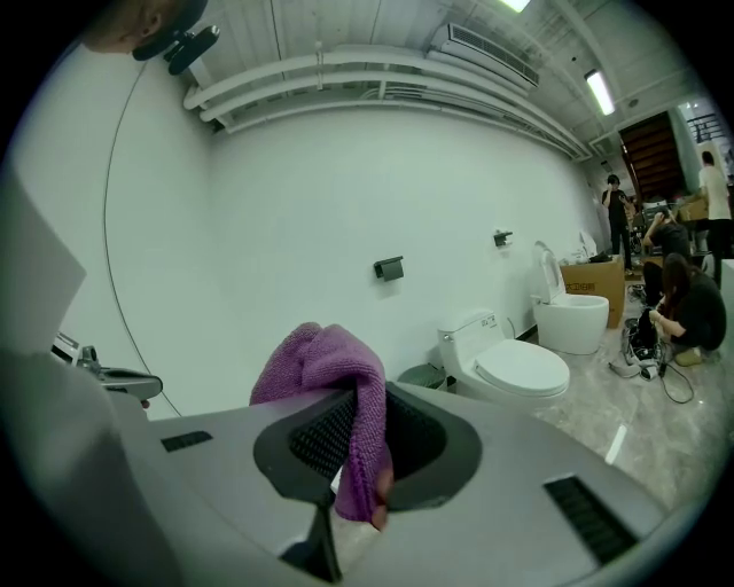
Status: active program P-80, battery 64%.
which one closer to camera, pixel (389, 392) or pixel (337, 241)? Answer in a sentence.
Answer: Measured from the camera, the closer of pixel (389, 392) and pixel (337, 241) is pixel (389, 392).
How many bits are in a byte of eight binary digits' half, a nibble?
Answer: Four
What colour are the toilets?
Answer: White
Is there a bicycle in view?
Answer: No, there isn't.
Could you tell me how far apart the purple cloth located at (327, 368) and pixel (502, 155) really are (millimetres)? Answer in a sentence.
Answer: The 3D distance between the purple cloth located at (327, 368) and pixel (502, 155) comes to 2636 millimetres.
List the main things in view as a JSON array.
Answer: ["cloth", "gripper", "toilets", "toilet paper holders", "cardboard box", "faucet", "pipes", "air conditioner", "ceiling lights", "people", "cables"]
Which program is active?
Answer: P-80
Range to pixel (502, 155) (millimetres)? Answer in a sentence.
Answer: In this image, the depth of pixel (502, 155) is roughly 1387 millimetres.
Estimate the distance between the camera and the purple cloth located at (327, 368). Measure in millimetres. Answer in a sentence.
Answer: The purple cloth located at (327, 368) appears at a camera distance of 92 millimetres.
